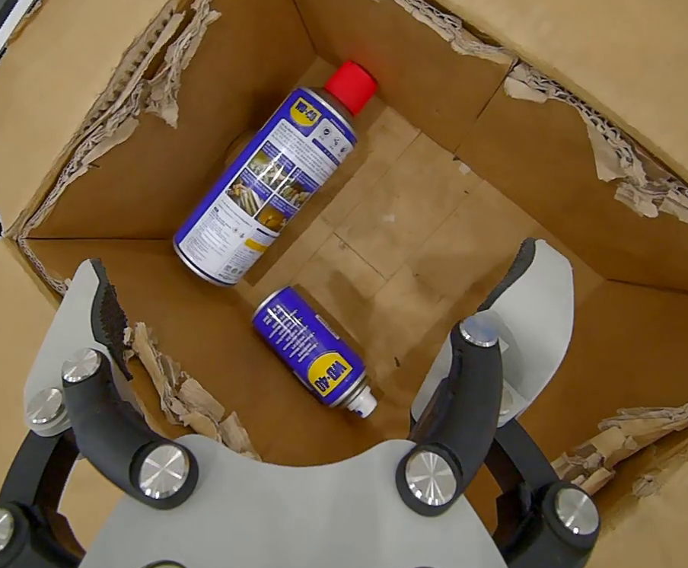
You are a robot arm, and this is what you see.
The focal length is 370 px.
camera depth of pixel column 44, row 136: 18.1 centimetres.
sensor-to-pixel column 636, row 337 distance: 22.0 centimetres.
pixel column 148, row 106 vs pixel column 345, row 429 farther: Pixel column 345, row 429.
pixel column 148, row 106–pixel column 371, row 244 distance: 19.4 centimetres.
pixel column 466, row 238 camera distance: 30.0 centimetres.
pixel column 371, row 244 z distance from camera: 31.3 centimetres.
pixel column 345, row 196 z distance from camera: 31.1 centimetres.
